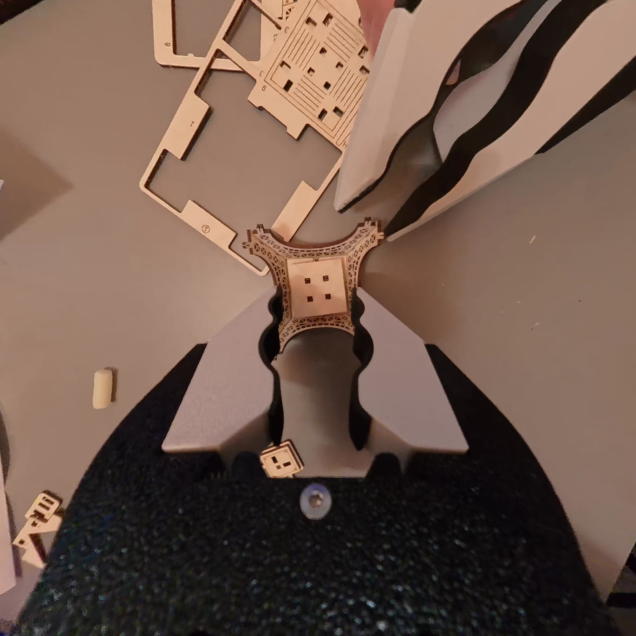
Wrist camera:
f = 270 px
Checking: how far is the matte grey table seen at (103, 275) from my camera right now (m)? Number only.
0.173
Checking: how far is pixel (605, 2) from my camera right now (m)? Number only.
0.076
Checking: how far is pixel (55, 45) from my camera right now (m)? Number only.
0.147
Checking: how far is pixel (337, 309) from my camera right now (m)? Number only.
0.156
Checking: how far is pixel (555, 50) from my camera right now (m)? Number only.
0.084
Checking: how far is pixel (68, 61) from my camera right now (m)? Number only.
0.149
